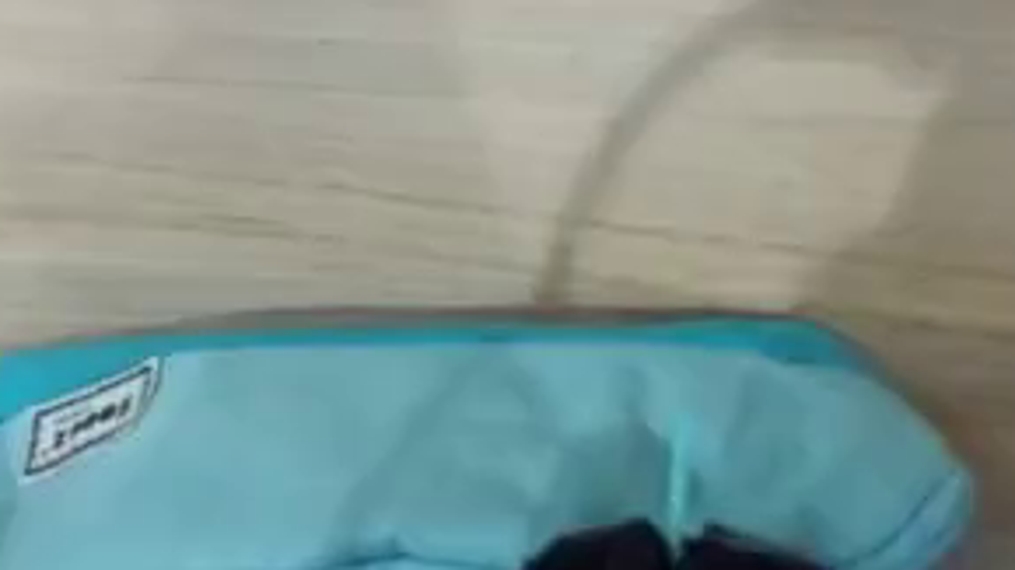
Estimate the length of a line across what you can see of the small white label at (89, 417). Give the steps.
Actual size ≈ 3.0 cm
Edge pixels: (30, 447), (155, 384)
Size in the image = √((155 − 30)² + (447 − 384)²) = 140 px
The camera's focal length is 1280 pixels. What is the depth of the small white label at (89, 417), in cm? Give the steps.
Depth = focal length × actual size ÷ size in the image = 1280 × 3.0 ÷ 140 = 27.4 cm
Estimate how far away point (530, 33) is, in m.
0.287
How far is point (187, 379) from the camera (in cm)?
26.8
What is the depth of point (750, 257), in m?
0.289
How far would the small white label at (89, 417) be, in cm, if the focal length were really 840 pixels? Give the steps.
Depth = focal length × actual size ÷ size in the image = 840 × 3.0 ÷ 140 = 18.0 cm
